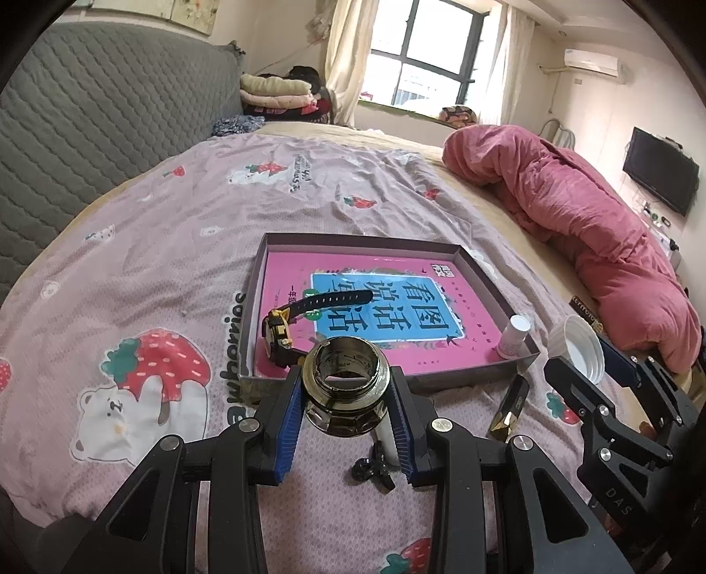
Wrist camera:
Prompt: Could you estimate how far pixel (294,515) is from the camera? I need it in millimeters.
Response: 146mm.

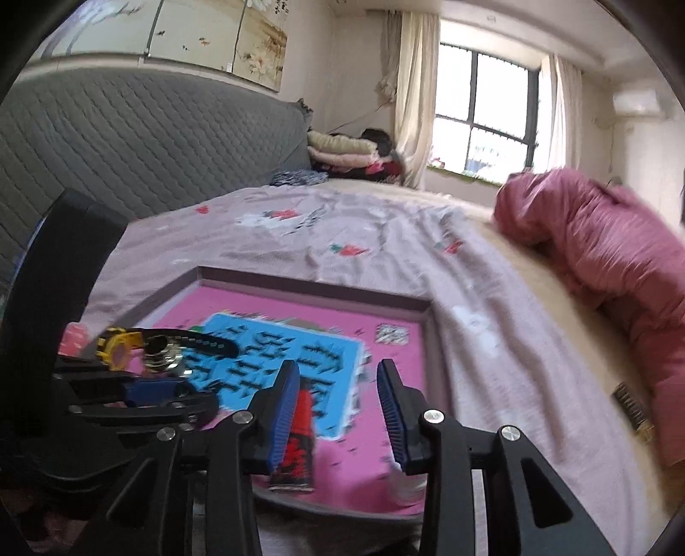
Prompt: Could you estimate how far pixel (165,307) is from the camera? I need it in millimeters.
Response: 261mm.

